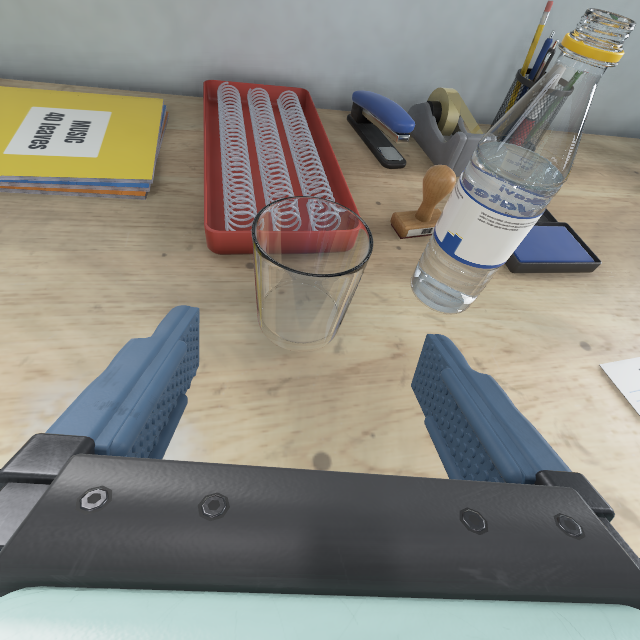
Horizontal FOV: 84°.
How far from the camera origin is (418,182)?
0.470m

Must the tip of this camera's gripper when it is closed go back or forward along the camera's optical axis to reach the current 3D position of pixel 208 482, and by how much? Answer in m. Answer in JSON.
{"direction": "back", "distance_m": 0.094}

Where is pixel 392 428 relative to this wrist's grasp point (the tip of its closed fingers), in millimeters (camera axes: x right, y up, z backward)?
(55, -66, -101)

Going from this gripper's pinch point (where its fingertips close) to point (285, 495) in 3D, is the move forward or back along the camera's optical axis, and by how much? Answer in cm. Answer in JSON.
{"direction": "back", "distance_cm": 9.4}

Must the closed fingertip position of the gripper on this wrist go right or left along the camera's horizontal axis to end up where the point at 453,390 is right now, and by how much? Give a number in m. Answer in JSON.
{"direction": "right", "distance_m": 0.048}

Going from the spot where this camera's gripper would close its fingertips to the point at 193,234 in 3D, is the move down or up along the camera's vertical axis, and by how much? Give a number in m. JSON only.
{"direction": "up", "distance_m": 0.096}

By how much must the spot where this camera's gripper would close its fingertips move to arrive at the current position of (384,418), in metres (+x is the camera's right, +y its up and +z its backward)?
(0.050, -0.059, -0.105)

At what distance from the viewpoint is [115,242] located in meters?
0.323

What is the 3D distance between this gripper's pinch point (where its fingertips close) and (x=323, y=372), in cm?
12.4

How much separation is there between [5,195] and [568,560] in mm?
470

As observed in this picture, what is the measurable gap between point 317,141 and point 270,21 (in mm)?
168

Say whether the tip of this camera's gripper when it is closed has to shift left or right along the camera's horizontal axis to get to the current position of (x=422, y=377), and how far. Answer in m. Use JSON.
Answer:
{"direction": "right", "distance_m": 0.047}

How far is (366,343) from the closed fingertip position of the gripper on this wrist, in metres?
0.150

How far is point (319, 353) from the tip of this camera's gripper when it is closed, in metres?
0.131

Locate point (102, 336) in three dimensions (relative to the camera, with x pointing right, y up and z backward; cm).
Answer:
(-16.2, -1.2, -26.4)

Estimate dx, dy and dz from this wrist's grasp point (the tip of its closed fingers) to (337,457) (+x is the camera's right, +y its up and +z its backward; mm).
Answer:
(15, -79, -83)

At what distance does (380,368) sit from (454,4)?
21.10 inches

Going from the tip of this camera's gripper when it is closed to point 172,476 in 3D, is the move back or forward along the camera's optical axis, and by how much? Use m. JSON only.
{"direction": "back", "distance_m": 0.094}

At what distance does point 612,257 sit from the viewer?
16.99 inches

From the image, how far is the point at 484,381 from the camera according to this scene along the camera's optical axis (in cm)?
12.0
